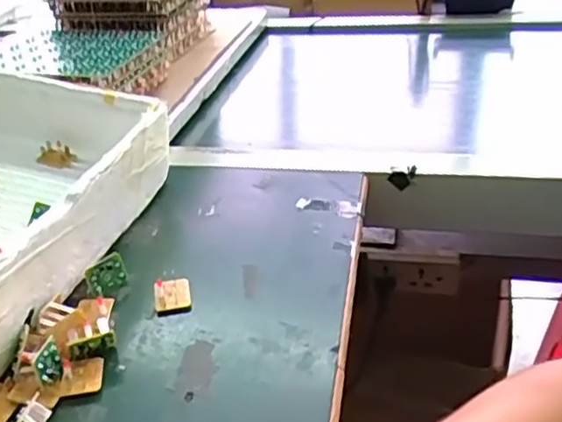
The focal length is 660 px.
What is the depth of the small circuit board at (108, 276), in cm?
48.3
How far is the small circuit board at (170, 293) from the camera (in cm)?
47.1
